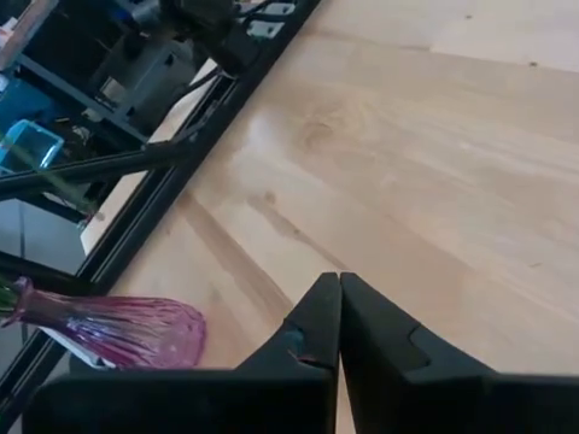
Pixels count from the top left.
camera range gap the spot at <168, 283> over the spot at <346, 248>: 0.126 meters.
camera range gap the spot at <37, 122> over the spot at <308, 105>: 1.714 meters.
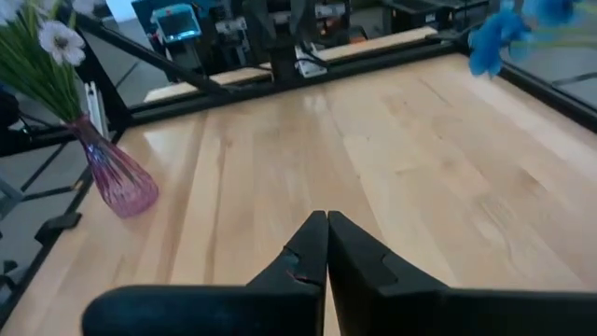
camera range gap the spot at <279, 176> over the spot at <282, 236>: 0.078 meters.
